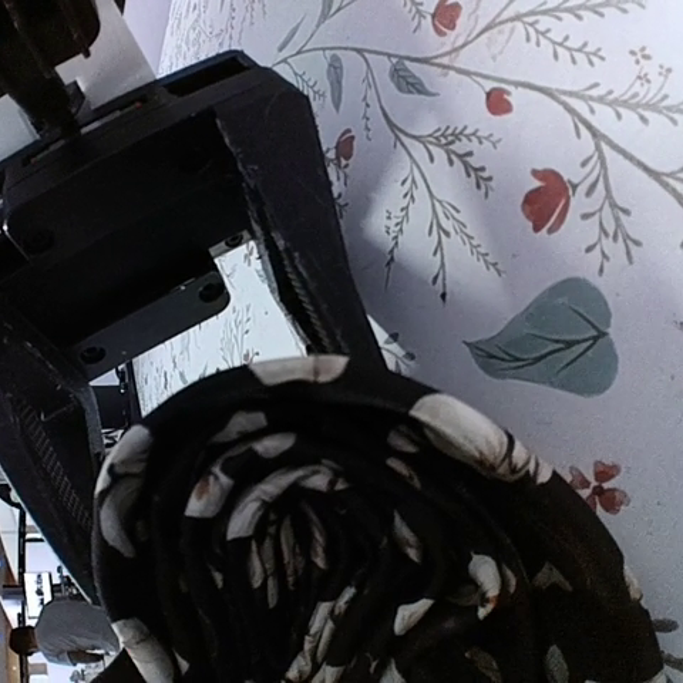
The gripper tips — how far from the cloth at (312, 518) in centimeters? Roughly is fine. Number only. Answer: 3
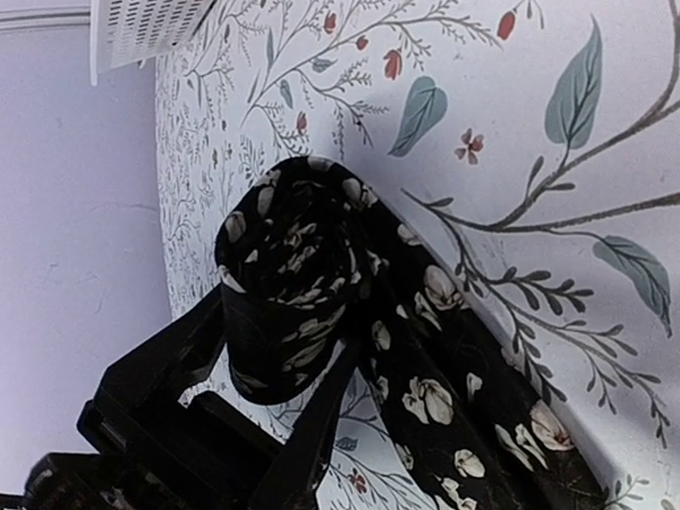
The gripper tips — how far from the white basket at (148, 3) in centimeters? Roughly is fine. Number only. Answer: 35
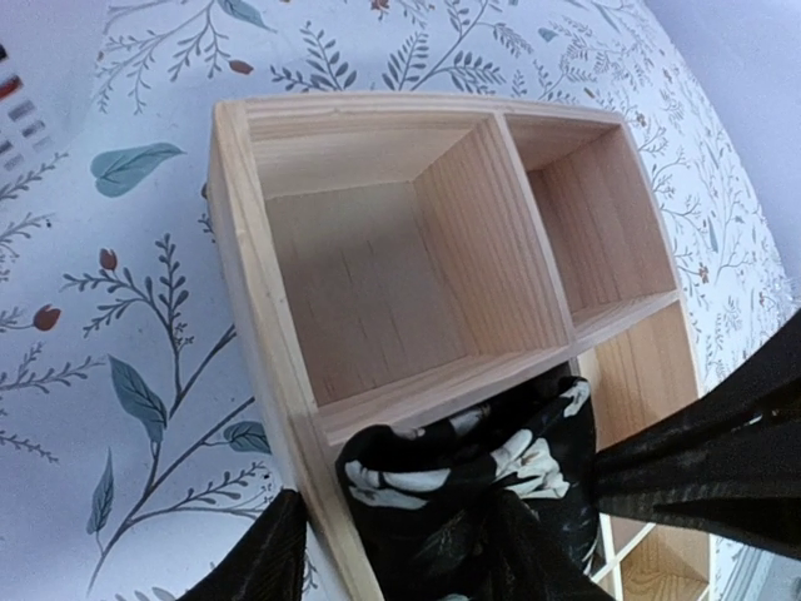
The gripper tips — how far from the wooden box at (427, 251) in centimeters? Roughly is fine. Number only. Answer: 10
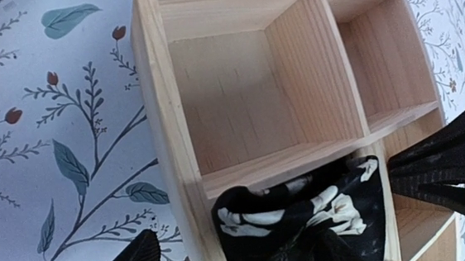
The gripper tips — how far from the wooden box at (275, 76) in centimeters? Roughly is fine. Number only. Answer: 10
